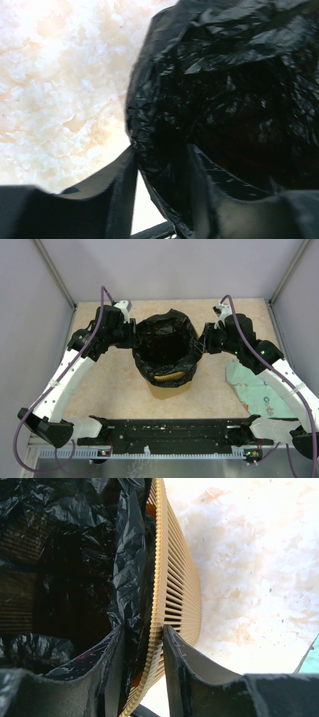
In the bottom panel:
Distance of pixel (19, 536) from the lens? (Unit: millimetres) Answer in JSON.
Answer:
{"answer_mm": 243}
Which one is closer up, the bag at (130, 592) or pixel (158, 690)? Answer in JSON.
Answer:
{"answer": "bag at (130, 592)"}
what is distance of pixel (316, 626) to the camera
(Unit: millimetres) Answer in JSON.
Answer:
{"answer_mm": 359}
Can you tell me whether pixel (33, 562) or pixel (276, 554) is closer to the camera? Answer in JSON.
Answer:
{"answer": "pixel (33, 562)"}
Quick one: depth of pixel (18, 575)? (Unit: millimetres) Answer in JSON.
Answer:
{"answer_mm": 254}
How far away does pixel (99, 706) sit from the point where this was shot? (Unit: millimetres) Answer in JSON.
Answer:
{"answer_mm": 75}
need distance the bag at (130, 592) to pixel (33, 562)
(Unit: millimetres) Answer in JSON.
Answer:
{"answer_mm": 194}
